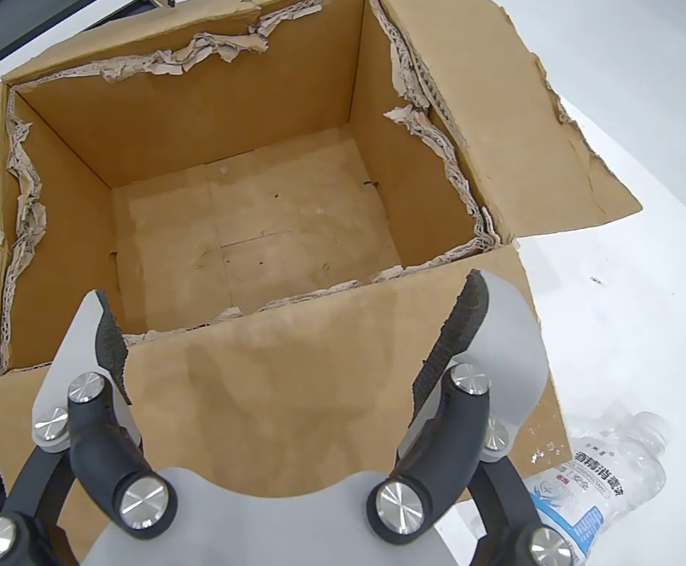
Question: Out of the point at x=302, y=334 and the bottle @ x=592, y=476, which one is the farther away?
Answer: My answer is the bottle @ x=592, y=476.

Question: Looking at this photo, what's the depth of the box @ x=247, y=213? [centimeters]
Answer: Depth: 36.5 centimeters.

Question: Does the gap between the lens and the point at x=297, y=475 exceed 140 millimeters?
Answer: Yep.

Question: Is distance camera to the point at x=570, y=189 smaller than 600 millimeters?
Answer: Yep.

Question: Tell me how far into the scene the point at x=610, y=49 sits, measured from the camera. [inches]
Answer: 52.2 inches or so.

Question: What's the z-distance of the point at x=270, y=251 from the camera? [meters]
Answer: 0.356 meters or so.

